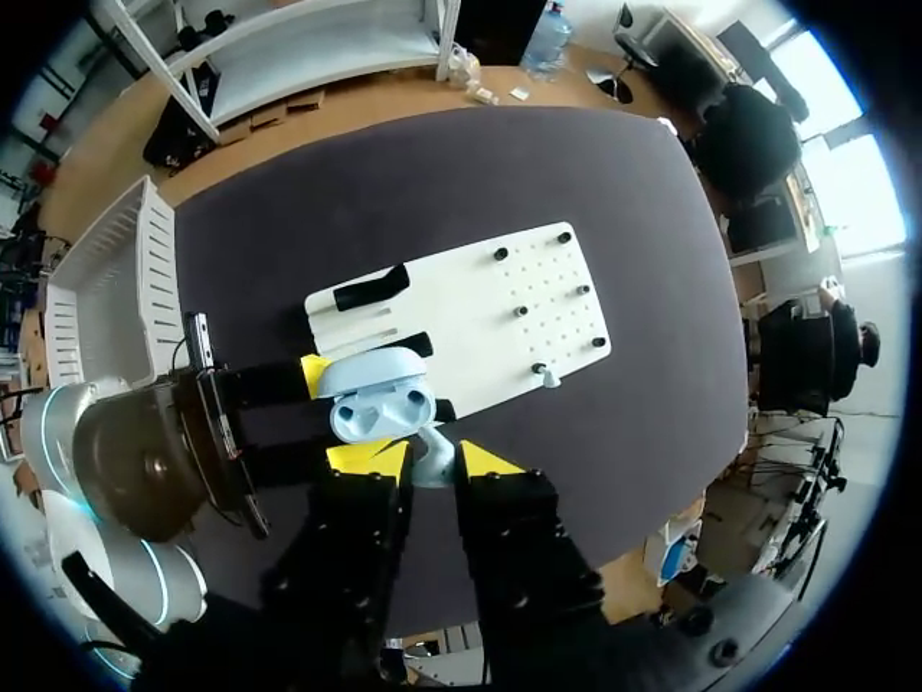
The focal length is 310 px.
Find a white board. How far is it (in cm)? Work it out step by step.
Location: (463, 296)
Opposite edges: (436, 255), (484, 409)
Apparent span = sqrt((484 - 436)**2 + (409 - 255)**2) = 161 px
Real span ~ 15.8 cm
Depth = focal length * real span / apparent span = 310 * 15.8 / 161 = 30.4 cm
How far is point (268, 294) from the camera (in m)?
0.277
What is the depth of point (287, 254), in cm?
28.1
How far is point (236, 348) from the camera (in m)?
0.270
